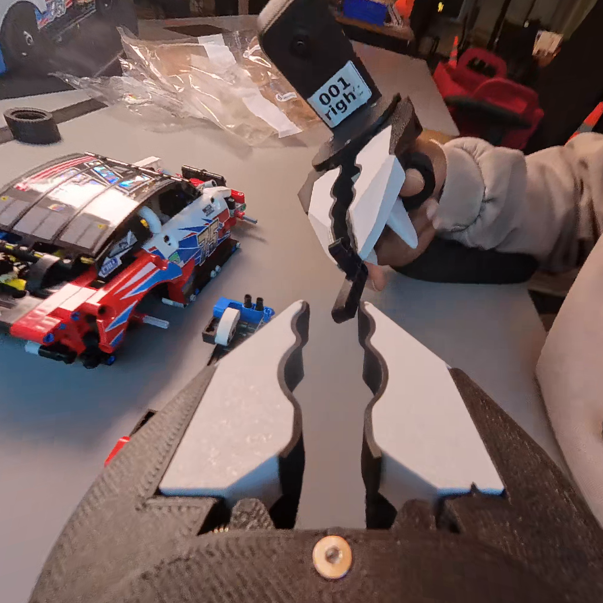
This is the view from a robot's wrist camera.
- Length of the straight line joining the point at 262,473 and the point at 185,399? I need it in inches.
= 1.2
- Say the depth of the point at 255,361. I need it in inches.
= 3.9
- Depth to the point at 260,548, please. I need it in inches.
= 1.9
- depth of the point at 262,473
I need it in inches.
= 2.5
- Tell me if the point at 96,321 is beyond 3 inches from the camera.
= Yes.
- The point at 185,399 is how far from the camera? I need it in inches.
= 3.3
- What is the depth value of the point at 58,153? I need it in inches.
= 15.9
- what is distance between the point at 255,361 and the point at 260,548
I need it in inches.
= 2.1
